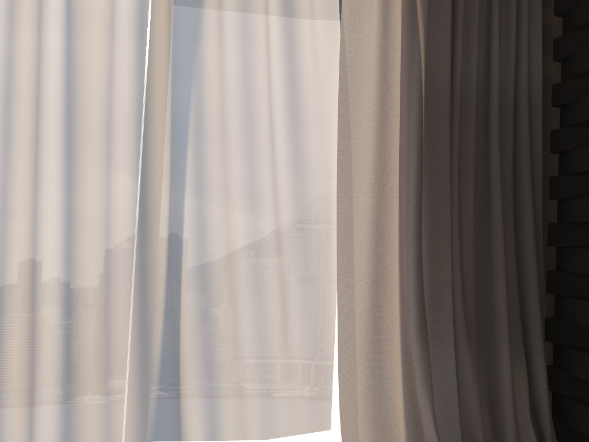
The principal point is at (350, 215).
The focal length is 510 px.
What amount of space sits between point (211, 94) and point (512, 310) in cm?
143

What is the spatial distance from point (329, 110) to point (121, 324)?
1.00 meters

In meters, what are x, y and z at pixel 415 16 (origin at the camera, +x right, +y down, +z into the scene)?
(0.25, -0.77, 1.95)

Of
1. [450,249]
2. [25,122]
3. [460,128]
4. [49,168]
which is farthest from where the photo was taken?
[460,128]

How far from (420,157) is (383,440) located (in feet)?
3.44

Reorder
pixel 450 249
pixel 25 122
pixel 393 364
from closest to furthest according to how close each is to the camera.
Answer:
pixel 25 122 → pixel 393 364 → pixel 450 249

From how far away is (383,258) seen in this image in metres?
1.85

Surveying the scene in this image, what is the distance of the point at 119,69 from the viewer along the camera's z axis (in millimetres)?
1565

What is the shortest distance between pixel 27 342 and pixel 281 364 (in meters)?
0.76

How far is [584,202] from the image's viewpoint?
196 centimetres

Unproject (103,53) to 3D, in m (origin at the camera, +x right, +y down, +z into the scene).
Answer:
(-0.71, -0.47, 1.47)

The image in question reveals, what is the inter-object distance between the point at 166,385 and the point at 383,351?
0.74m

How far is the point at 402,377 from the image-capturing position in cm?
192

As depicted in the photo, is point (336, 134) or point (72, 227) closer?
point (72, 227)

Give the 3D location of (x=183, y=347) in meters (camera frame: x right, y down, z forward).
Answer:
(-0.54, 0.42, 1.64)

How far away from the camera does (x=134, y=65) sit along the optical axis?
1579 mm

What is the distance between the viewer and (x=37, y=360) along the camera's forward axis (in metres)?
1.44

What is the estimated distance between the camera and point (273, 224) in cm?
173

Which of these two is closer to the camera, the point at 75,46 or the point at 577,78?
the point at 75,46

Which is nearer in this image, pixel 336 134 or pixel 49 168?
pixel 49 168

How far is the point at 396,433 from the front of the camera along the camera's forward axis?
1.81m

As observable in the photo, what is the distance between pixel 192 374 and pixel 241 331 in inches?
8.0

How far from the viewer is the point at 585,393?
1.96m
